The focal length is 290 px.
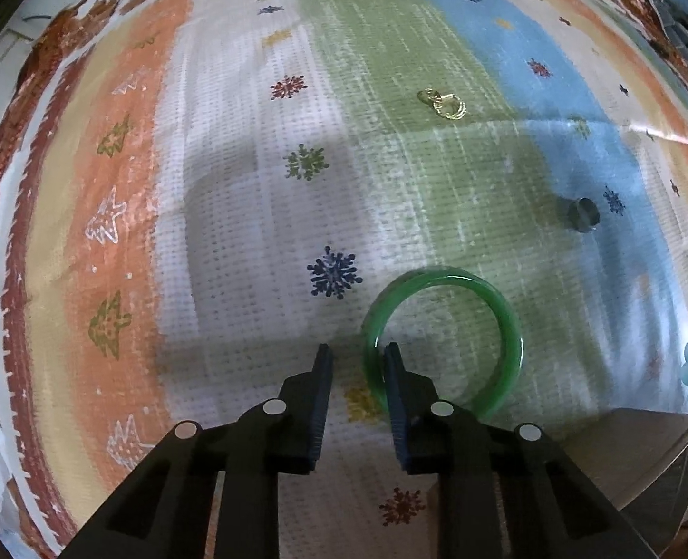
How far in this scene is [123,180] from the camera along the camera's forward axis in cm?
13.9

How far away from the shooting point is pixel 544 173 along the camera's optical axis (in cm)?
13.1

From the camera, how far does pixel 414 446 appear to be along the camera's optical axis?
0.065 m

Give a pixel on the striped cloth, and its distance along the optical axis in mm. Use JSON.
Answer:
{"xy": [238, 217], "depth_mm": 131}

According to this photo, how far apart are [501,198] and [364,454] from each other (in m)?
0.139

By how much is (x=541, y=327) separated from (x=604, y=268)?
6.2 cm

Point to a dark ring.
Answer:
[583,215]

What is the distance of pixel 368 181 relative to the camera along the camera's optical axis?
13.2 centimetres

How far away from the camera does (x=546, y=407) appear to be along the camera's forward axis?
0.366 feet

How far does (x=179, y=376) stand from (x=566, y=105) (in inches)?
11.64

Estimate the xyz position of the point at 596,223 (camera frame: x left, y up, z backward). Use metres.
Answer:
(-0.147, 0.034, -0.121)

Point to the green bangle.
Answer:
(505, 317)

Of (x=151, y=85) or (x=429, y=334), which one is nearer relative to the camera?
(x=429, y=334)

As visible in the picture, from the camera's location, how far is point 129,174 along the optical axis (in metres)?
0.140

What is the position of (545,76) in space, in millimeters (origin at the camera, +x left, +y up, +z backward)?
(-152, 158, -143)

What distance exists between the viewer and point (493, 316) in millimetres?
121

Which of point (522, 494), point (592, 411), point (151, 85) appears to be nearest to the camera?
point (522, 494)

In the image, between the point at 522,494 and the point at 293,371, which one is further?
the point at 293,371

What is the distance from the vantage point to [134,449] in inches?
4.17

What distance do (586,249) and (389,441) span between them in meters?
0.147
